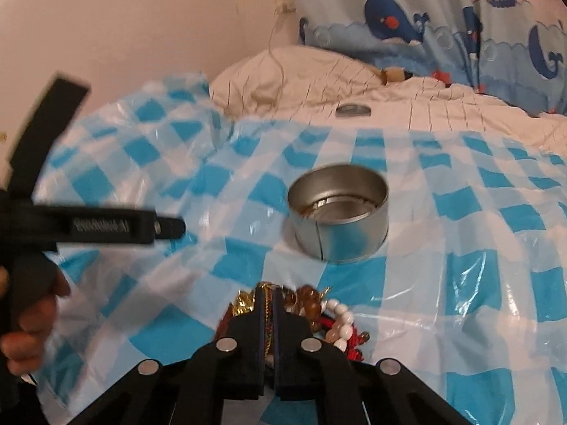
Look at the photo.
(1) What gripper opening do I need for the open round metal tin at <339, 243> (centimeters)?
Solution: My estimate is 8.8 cm.
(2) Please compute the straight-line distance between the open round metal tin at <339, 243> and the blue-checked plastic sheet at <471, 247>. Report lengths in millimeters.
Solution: That's roughly 122 mm.
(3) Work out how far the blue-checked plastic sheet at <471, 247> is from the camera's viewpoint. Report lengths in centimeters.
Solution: Roughly 16.2 cm from the viewpoint.
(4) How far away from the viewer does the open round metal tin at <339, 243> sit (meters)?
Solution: Estimated at 0.205 m.
